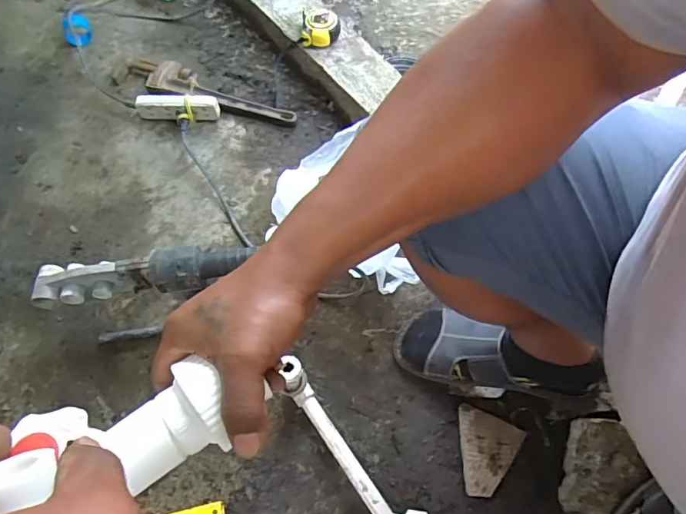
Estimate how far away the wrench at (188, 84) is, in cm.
91.1
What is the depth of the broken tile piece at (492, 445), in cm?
65.5
